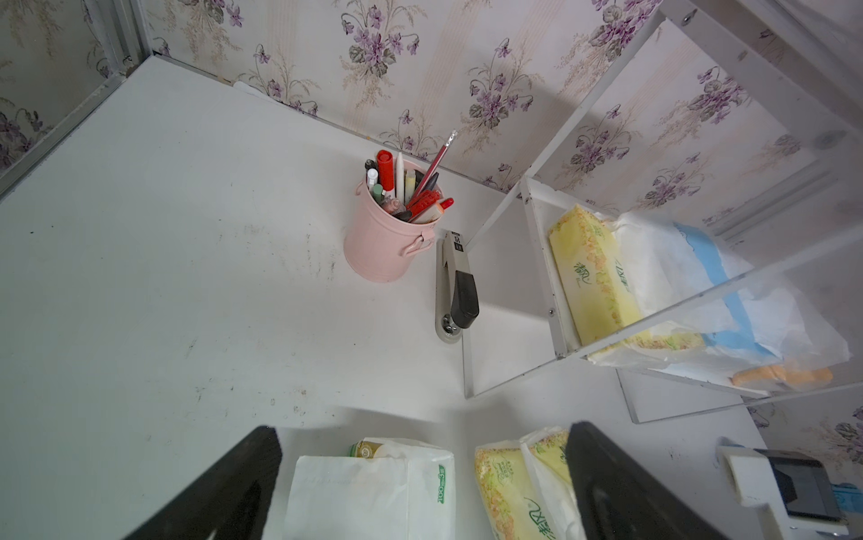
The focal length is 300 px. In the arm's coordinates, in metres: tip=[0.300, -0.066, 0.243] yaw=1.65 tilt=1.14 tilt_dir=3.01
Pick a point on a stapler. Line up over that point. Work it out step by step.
Stapler: pixel (456, 306)
Going straight down, the gripper lands at: (327, 474)
Offset right in the image ≈ 0.120 m
Offset up in the image ≈ 0.159 m
Image right, in the arm's axes = (cos(yaw), sin(yaw)) = (cos(1.65), sin(1.65)) = (-0.079, 0.997)
Image up, in the arm's axes = (-sin(yaw), cos(yaw)) = (-0.997, -0.079)
Move = offset right × image right + offset up × image up = 0.120 × (-0.079, 0.997) + 0.159 × (-0.997, -0.079) = (-0.168, 0.107) m
Target = tip + move = (0.300, -0.066) + (-0.168, 0.107) = (0.132, 0.041) m
Distance to move = √((-0.168)² + 0.107²) = 0.199 m
Already lined up (within 0.02 m)? 0.199 ≥ 0.02, so no
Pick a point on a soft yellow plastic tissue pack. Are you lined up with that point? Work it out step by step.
Soft yellow plastic tissue pack: pixel (603, 308)
Going straight down, the gripper lands at: (327, 474)
Offset right in the image ≈ 0.162 m
Offset up in the image ≈ 0.093 m
Image right, in the arm's axes = (cos(yaw), sin(yaw)) = (cos(1.65), sin(1.65)) = (-0.079, 0.997)
Image up, in the arm's axes = (-sin(yaw), cos(yaw)) = (-0.997, -0.079)
Move = offset right × image right + offset up × image up = 0.162 × (-0.079, 0.997) + 0.093 × (-0.997, -0.079) = (-0.106, 0.154) m
Target = tip + move = (0.300, -0.066) + (-0.106, 0.154) = (0.194, 0.088) m
Distance to move = √((-0.106)² + 0.154²) = 0.187 m
Lined up (within 0.02 m)? 0.187 ≥ 0.02, so no
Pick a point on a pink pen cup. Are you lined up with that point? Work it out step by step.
Pink pen cup: pixel (384, 240)
Going straight down, the gripper lands at: (327, 474)
Offset right in the image ≈ 0.019 m
Offset up in the image ≈ 0.199 m
Image right, in the arm's axes = (cos(yaw), sin(yaw)) = (cos(1.65), sin(1.65)) = (-0.079, 0.997)
Image up, in the arm's axes = (-sin(yaw), cos(yaw)) = (-0.997, -0.079)
Move = offset right × image right + offset up × image up = 0.019 × (-0.079, 0.997) + 0.199 × (-0.997, -0.079) = (-0.200, 0.003) m
Target = tip + move = (0.300, -0.066) + (-0.200, 0.003) = (0.100, -0.063) m
Distance to move = √((-0.200)² + 0.003²) = 0.200 m
Lined up (within 0.02 m)? 0.200 ≥ 0.02, so no
